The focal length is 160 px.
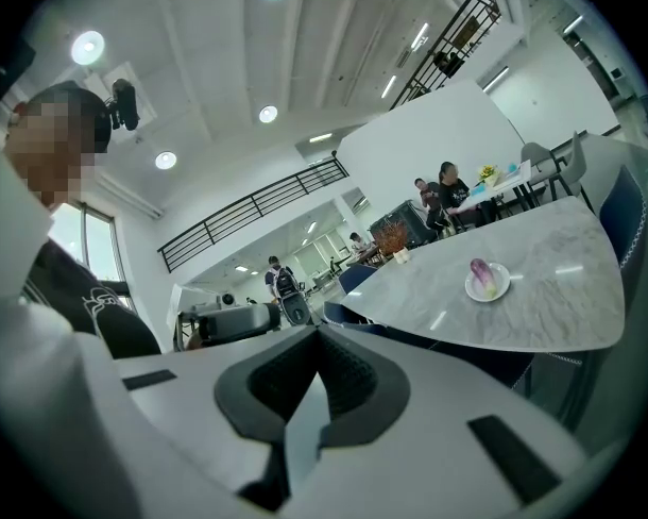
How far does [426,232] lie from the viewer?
10.742ft

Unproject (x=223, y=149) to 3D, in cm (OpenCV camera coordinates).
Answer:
(-351.4, -382.6, 434.4)

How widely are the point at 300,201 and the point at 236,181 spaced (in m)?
2.218

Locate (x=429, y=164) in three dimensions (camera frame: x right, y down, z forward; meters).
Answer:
(2.221, -1.954, 2.692)

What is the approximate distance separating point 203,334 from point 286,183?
5395mm

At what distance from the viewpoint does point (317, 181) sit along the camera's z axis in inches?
197.48

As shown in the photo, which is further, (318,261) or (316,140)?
(318,261)

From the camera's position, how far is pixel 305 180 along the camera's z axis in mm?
4935

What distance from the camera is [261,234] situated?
174.35 inches

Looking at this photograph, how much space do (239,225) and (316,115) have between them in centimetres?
538.1

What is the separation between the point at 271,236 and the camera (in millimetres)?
4812

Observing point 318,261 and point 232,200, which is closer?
point 232,200

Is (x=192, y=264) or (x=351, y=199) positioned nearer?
(x=192, y=264)

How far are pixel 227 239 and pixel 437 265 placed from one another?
4.899 metres

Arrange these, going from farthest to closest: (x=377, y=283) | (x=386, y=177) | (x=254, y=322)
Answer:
(x=386, y=177)
(x=377, y=283)
(x=254, y=322)

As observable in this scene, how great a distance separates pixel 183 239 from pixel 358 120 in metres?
8.078

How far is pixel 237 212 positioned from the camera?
439.8 cm

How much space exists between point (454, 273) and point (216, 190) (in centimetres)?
587.7

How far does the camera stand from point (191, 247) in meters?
4.033

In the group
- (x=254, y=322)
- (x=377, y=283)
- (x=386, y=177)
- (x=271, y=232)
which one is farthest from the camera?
(x=271, y=232)

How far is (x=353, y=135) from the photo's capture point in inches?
155.78

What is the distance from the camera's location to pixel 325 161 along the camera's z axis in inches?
205.30

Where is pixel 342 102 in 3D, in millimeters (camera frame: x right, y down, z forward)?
(863, -6843, 5247)
